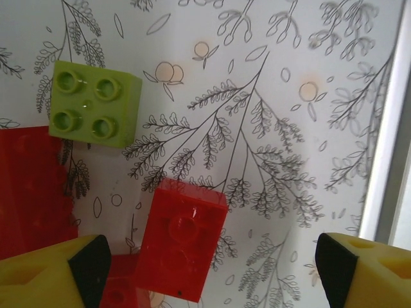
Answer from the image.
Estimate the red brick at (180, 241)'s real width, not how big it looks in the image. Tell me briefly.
A grasp on the red brick at (180, 241) requires a jaw opening of about 3.2cm.
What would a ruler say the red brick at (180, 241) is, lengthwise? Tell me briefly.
Measured end to end, the red brick at (180, 241) is approximately 5.0cm.
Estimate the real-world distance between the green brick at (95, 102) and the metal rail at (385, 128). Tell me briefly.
The distance of the green brick at (95, 102) from the metal rail at (385, 128) is about 13.6cm.
